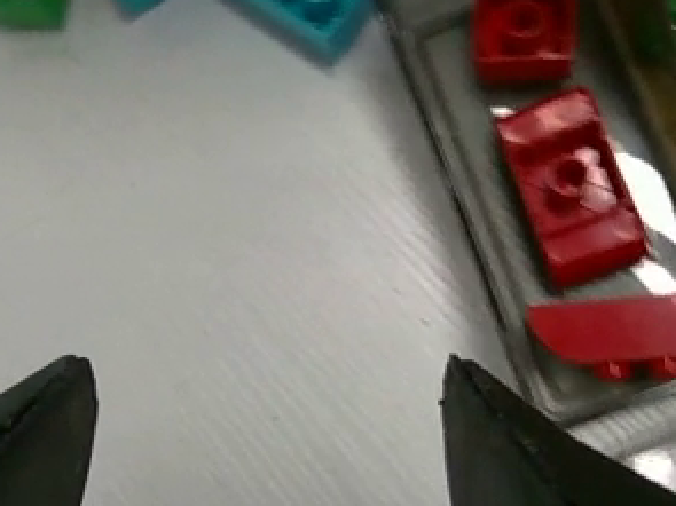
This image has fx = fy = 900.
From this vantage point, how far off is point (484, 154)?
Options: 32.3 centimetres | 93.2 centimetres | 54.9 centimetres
32.3 centimetres
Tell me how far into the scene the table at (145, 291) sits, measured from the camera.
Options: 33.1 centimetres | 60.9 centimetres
33.1 centimetres
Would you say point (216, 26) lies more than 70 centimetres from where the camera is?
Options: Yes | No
No
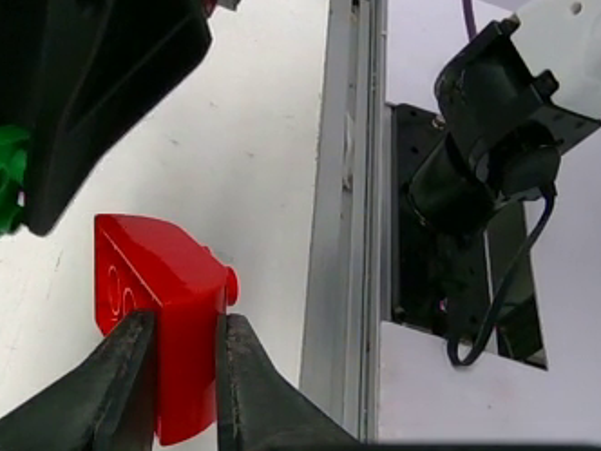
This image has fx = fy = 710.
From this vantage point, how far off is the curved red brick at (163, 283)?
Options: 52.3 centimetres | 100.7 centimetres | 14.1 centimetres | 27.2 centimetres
14.1 centimetres
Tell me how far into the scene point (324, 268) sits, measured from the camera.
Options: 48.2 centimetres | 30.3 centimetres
48.2 centimetres
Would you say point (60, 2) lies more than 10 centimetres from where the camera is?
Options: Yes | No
Yes
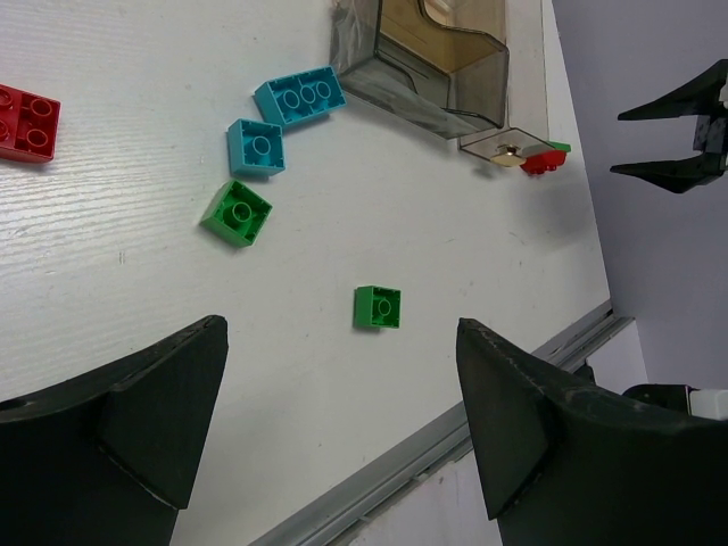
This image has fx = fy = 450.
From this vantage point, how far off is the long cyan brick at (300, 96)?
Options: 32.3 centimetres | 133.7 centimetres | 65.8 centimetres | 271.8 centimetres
32.3 centimetres
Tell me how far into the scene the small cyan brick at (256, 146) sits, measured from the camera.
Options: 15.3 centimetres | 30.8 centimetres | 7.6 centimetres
30.8 centimetres
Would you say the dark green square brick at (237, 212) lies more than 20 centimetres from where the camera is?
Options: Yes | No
Yes
